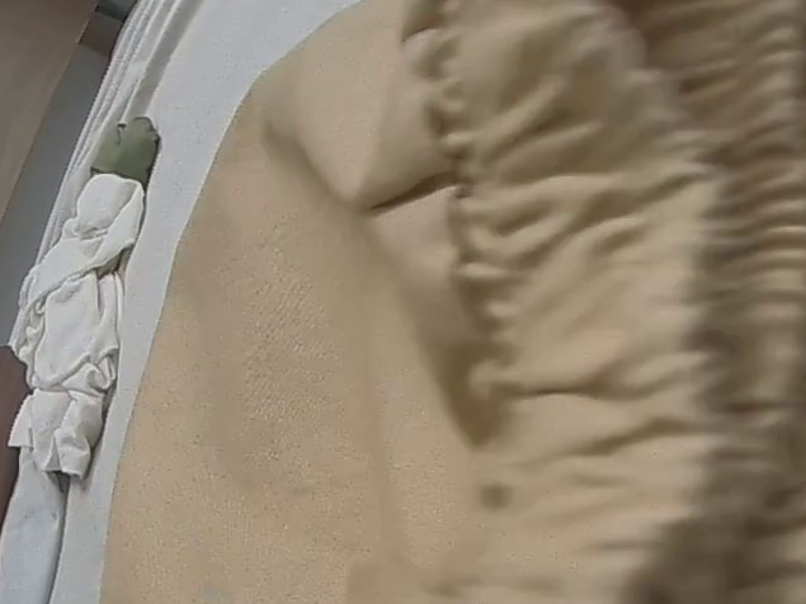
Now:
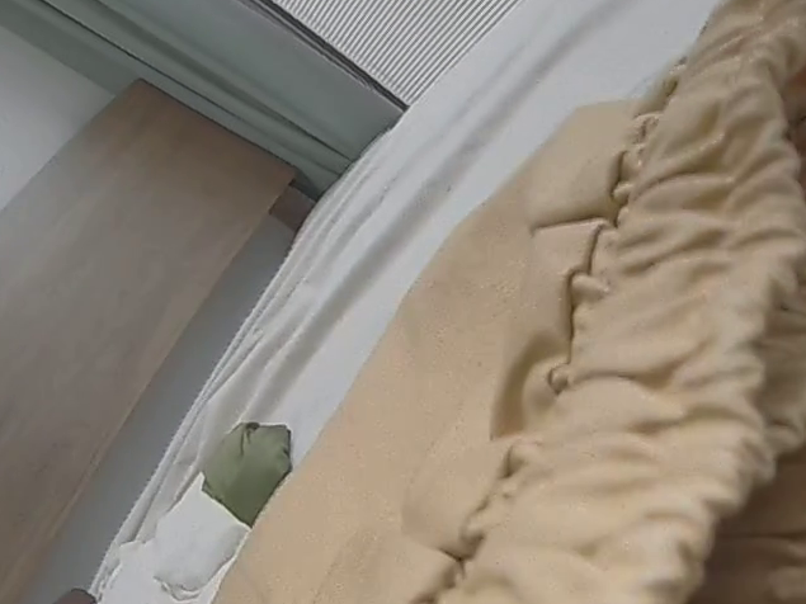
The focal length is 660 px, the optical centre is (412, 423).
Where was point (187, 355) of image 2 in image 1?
[34, 179]
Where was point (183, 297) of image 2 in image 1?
[20, 126]
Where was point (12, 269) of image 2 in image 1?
out of view
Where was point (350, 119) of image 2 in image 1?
out of view
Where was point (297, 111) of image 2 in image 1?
out of view
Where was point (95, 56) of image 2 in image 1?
out of view
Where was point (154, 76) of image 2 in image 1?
out of view
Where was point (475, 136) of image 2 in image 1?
out of view
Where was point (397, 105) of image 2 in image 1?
out of view
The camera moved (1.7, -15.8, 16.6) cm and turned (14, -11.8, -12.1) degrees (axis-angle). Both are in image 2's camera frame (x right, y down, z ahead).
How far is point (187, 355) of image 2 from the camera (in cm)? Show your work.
Match in image 1: (34, 179)
Lens distortion: too large to triangulate
Depth ~ 111.5 cm
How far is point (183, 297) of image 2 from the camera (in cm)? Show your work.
Match in image 1: (20, 126)
Lens distortion: too large to triangulate
Depth ~ 109.8 cm
